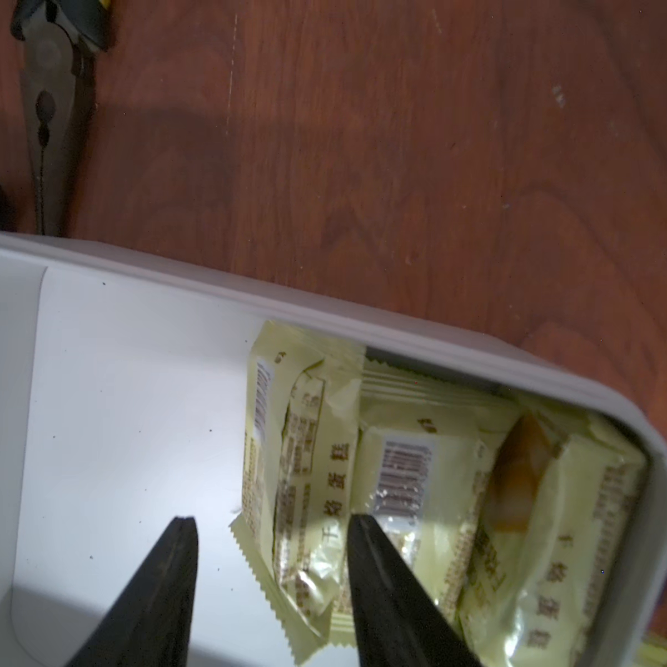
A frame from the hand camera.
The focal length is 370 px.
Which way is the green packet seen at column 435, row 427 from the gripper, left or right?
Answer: right
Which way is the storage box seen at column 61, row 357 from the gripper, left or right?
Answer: left
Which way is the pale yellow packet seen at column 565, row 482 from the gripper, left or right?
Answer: right
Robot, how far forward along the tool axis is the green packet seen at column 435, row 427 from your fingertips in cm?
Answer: 1.8
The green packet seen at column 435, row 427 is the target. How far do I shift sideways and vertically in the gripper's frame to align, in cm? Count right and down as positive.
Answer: (4.2, -2.0)
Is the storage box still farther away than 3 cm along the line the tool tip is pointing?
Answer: yes
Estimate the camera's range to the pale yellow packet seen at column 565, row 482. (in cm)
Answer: 8.4
